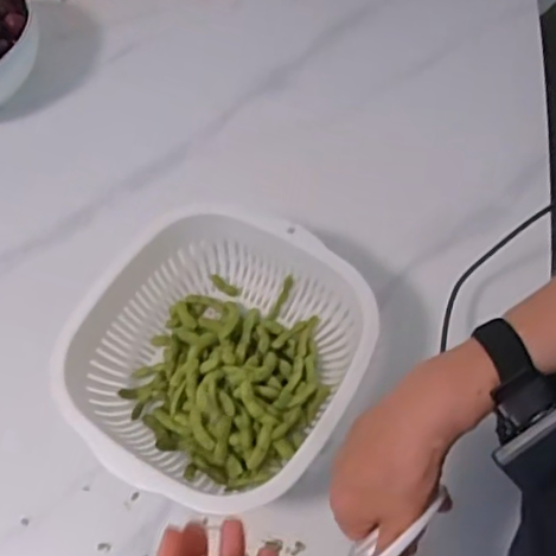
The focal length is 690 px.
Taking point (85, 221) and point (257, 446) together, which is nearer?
point (257, 446)

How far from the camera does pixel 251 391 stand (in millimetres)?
603

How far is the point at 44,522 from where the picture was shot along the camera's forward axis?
61.8cm

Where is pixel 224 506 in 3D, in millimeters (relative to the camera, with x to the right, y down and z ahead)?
(-39, 167, 526)

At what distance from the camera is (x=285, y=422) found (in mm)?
595

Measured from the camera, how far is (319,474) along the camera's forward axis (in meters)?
0.62

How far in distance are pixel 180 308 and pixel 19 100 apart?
38.4 centimetres

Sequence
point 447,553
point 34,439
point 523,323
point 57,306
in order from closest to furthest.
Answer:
point 523,323 < point 447,553 < point 34,439 < point 57,306

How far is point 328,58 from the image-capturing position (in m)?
0.85

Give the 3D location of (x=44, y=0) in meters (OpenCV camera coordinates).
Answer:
(-0.321, -0.383, 0.929)

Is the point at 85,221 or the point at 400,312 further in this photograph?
the point at 85,221

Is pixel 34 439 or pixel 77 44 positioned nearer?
pixel 34 439

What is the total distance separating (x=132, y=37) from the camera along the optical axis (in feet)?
2.98

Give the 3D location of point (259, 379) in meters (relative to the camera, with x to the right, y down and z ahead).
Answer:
(-0.016, 0.088, 0.612)

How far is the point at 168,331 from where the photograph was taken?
68.0 centimetres

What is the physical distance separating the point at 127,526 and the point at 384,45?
24.51 inches

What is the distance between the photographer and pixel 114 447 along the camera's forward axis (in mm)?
551

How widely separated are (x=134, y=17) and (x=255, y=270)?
1.429ft

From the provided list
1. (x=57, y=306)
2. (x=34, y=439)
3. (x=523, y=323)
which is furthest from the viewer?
(x=57, y=306)

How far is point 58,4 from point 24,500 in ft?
2.12

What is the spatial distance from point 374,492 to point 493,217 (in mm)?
390

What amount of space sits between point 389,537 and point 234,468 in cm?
19.4

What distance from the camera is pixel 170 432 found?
2.050 feet
